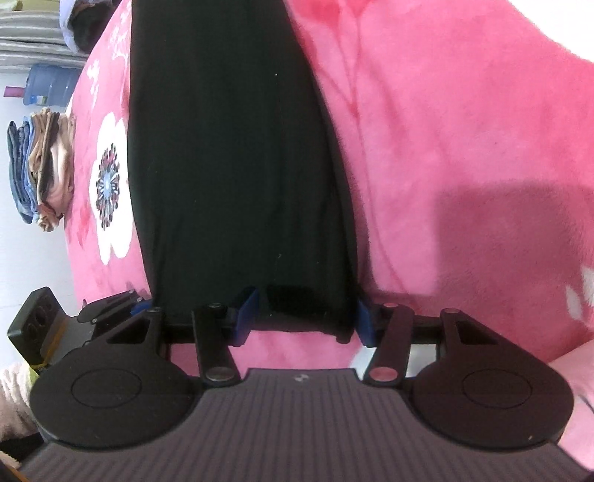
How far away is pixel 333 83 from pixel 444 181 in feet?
0.307

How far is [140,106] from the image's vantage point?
9.72 inches

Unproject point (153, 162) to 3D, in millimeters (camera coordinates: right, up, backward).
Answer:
(-145, 69, -238)

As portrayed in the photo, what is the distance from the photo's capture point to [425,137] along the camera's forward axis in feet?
0.436

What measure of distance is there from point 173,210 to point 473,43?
26.2 cm

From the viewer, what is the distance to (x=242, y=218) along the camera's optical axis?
18.4cm

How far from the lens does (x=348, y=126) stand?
0.158 m

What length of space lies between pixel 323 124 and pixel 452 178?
8.5 centimetres

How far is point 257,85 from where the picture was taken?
170mm

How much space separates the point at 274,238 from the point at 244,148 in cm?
6.4

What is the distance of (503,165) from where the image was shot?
0.111 meters

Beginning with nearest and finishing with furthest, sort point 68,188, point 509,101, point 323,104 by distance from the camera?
1. point 509,101
2. point 323,104
3. point 68,188

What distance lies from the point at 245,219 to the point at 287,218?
3.4 cm

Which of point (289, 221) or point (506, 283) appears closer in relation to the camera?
point (506, 283)

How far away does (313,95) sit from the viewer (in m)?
0.166

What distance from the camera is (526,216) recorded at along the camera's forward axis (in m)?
0.106

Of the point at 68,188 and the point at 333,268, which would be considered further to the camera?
the point at 68,188

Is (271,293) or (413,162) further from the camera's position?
(271,293)

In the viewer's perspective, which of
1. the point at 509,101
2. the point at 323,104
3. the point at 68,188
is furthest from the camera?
the point at 68,188

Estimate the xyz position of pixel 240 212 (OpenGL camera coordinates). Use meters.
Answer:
(-0.041, 0.014, -0.184)

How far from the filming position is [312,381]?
5.5 cm

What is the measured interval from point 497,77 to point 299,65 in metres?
0.125

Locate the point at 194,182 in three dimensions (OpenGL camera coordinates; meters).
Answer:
(-0.086, 0.040, -0.207)
